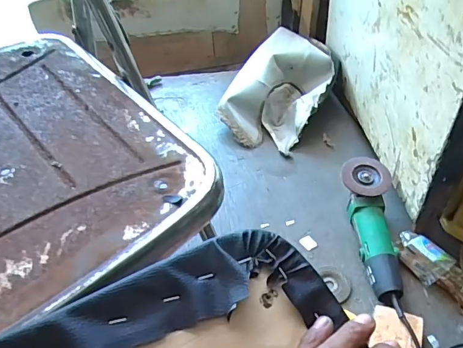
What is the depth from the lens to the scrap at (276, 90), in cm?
108.7
